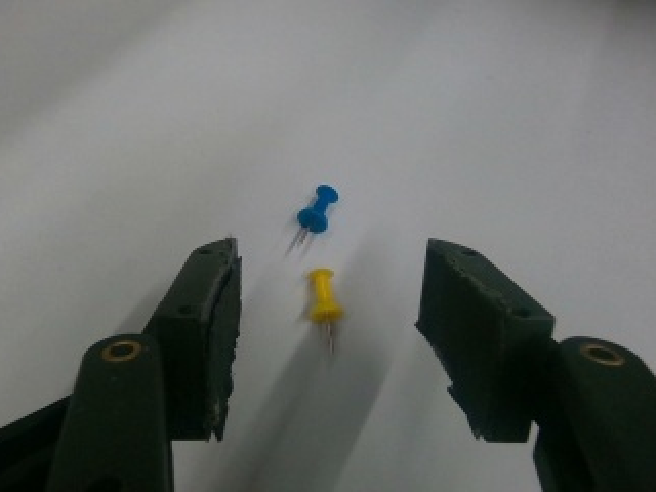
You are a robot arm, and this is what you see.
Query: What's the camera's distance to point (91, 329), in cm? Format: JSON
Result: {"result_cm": 10.3}
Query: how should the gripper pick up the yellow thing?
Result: grab it by the plastic body and keep clear of the sharp metal tip.
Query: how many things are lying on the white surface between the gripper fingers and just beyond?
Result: there are two things lying there.
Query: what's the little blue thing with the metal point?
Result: a pushpin
